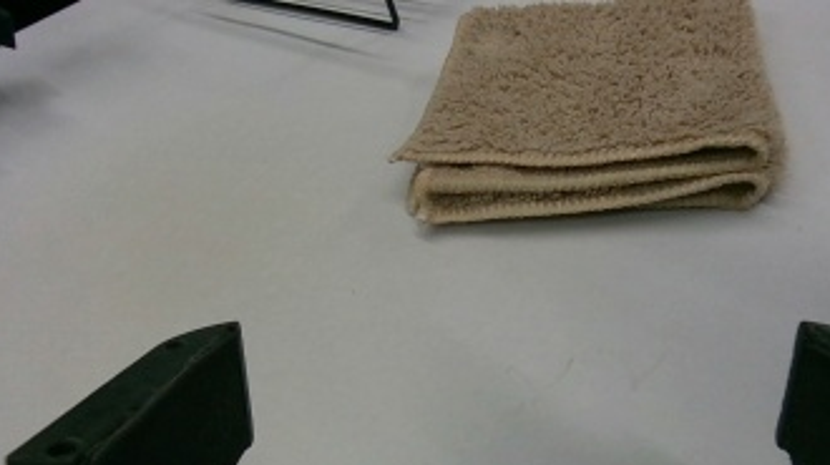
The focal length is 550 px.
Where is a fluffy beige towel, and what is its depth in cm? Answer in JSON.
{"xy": [602, 109], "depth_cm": 19.7}
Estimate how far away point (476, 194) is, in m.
0.194
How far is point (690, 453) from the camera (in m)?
0.132
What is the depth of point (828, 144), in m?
0.185
